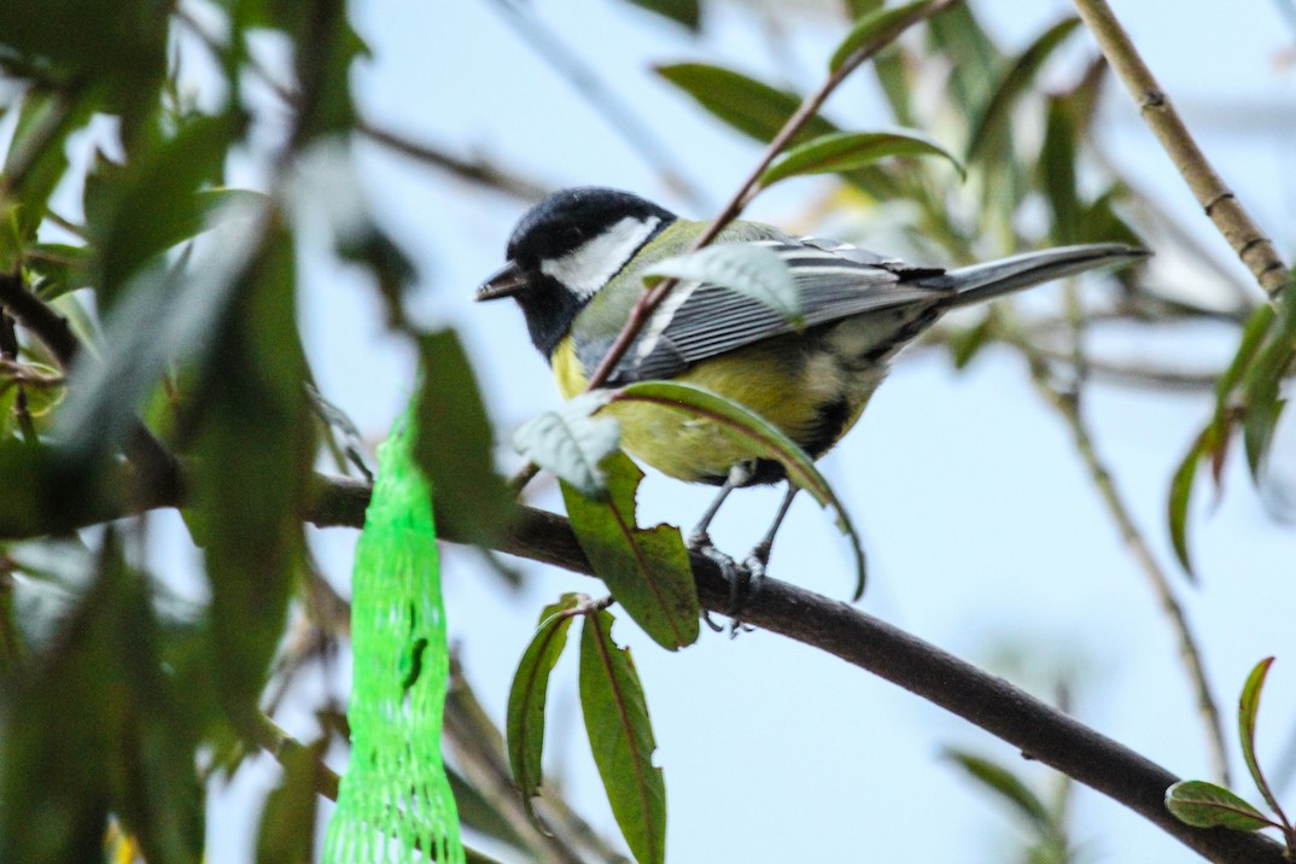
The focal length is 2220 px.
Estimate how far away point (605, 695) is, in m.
0.351
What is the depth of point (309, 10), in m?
0.249
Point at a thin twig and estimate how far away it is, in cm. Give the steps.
Pixel: (1143, 561)
Endpoints: (1026, 349), (1230, 783)
Size in the image = √((1230 − 1026)² + (783 − 349)²) = 480 px
True size ≈ 10.0 cm
Distance from the camera = focal length × true size ÷ size in the image = 2220 × 10.0 ÷ 480 = 46.2 cm
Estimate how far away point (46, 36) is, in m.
0.243
